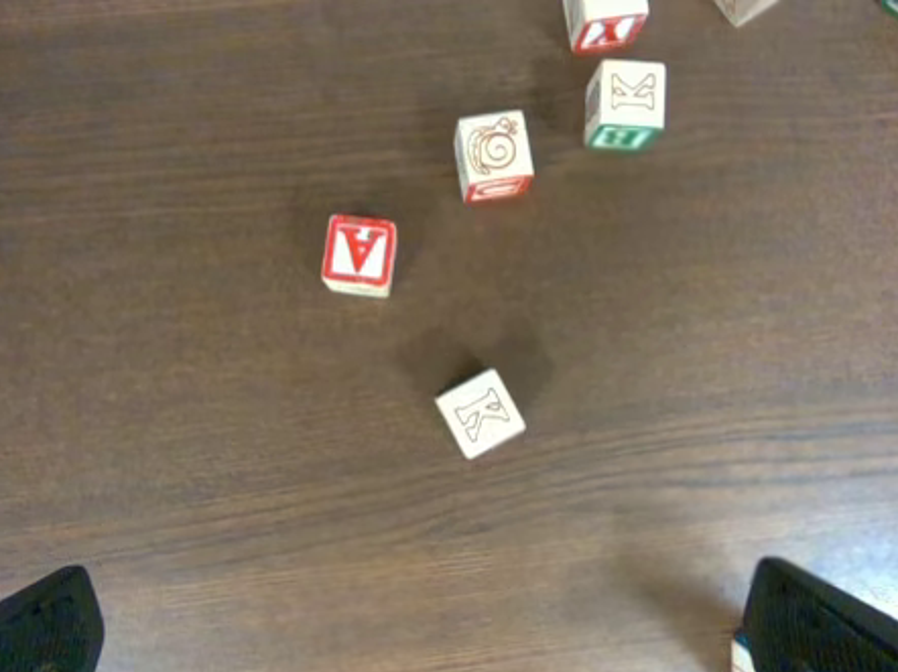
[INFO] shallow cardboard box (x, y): Not in this picture
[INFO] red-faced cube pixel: (358, 256)
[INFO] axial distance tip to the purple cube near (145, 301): Not in view
